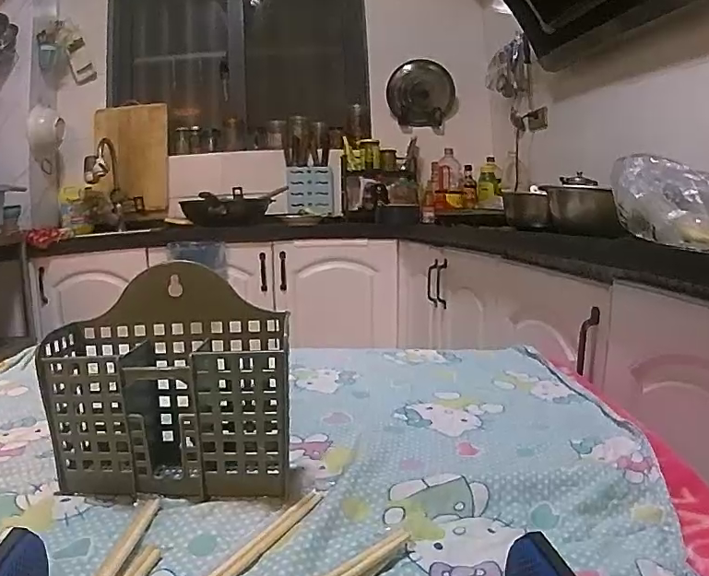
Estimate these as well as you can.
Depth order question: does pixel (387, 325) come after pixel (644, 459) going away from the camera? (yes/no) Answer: yes
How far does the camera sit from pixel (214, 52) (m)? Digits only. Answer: 2.42
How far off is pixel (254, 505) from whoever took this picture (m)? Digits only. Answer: 0.36
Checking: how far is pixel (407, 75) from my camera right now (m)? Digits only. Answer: 2.34
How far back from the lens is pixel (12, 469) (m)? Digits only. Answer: 0.39
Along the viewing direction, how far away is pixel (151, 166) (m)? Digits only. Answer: 2.25
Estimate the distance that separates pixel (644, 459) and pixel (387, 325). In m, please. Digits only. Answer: 1.52
